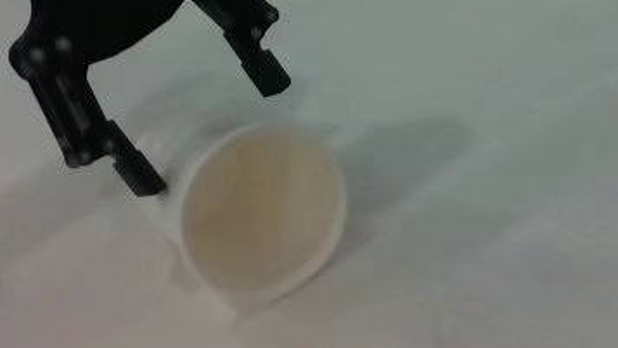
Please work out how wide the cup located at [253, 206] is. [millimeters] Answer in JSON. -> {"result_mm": 80}
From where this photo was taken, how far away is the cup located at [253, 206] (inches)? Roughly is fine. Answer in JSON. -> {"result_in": 17}
